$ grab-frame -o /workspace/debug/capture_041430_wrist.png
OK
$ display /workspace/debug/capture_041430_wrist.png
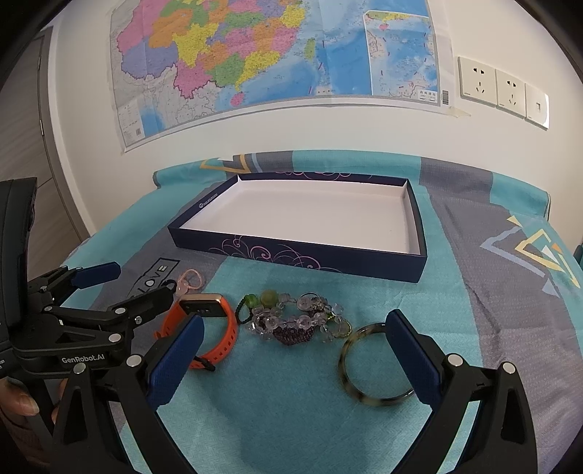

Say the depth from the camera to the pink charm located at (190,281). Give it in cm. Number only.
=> 22
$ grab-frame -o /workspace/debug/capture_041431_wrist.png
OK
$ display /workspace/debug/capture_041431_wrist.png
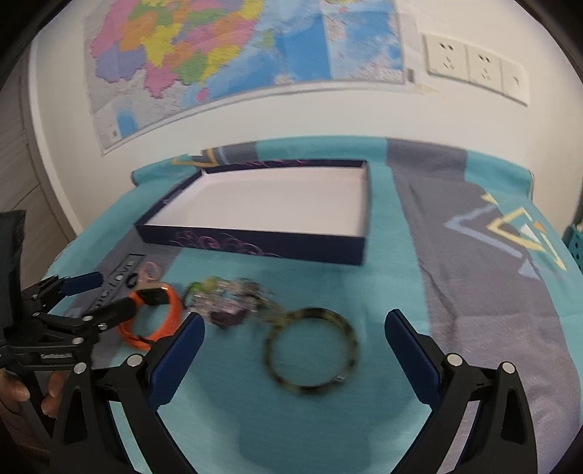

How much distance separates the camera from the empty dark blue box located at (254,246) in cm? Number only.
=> 21
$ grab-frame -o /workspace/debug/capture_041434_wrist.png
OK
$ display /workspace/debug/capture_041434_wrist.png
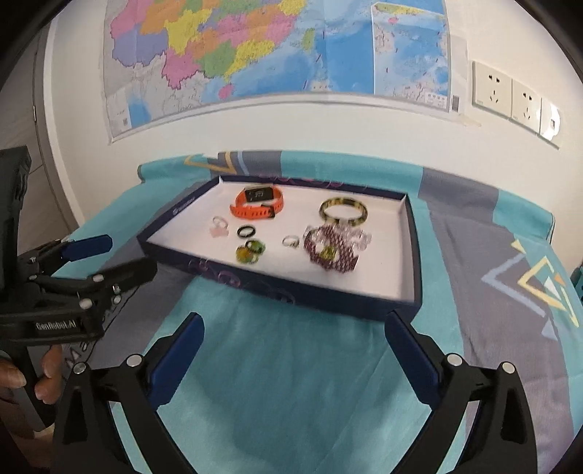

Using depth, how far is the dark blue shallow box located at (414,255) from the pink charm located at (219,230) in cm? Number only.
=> 22
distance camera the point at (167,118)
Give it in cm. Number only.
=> 41
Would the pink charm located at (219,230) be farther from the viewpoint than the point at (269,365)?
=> yes
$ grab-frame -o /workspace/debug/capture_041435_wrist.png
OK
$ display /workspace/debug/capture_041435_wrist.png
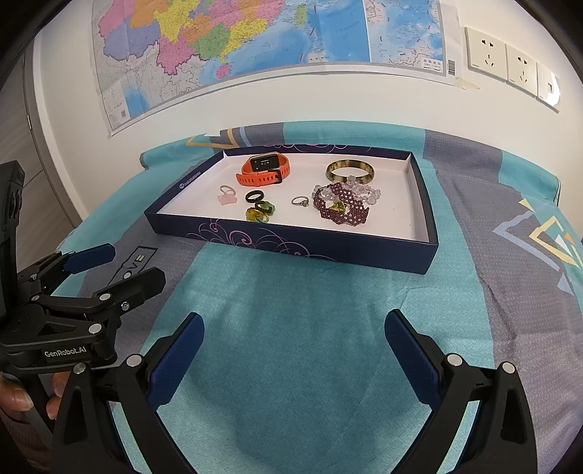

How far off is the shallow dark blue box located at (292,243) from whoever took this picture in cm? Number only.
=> 17
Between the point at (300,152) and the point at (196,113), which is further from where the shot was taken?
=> point at (196,113)
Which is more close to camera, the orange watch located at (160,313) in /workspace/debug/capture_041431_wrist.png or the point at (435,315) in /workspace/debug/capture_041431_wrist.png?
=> point at (435,315) in /workspace/debug/capture_041431_wrist.png
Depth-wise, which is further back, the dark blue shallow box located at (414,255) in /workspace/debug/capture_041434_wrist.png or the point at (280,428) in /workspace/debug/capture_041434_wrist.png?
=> dark blue shallow box located at (414,255) in /workspace/debug/capture_041434_wrist.png
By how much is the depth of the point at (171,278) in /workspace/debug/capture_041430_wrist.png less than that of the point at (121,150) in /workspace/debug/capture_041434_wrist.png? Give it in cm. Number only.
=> 28
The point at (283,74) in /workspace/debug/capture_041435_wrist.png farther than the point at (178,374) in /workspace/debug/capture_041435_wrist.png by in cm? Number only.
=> 23
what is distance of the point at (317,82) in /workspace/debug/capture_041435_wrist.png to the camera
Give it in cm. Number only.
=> 30
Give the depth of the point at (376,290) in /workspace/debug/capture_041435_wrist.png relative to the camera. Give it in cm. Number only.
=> 15
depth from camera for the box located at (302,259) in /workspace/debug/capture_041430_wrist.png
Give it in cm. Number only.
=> 21
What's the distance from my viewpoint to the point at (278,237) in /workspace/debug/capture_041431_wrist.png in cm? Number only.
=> 19
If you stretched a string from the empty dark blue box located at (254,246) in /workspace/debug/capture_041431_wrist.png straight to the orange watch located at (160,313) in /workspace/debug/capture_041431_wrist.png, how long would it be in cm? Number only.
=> 11
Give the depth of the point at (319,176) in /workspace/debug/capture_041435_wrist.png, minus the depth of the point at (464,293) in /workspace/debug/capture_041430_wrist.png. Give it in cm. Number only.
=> 11
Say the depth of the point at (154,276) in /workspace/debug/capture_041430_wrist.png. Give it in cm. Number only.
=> 23
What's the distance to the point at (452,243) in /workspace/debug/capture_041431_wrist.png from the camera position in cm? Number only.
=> 19
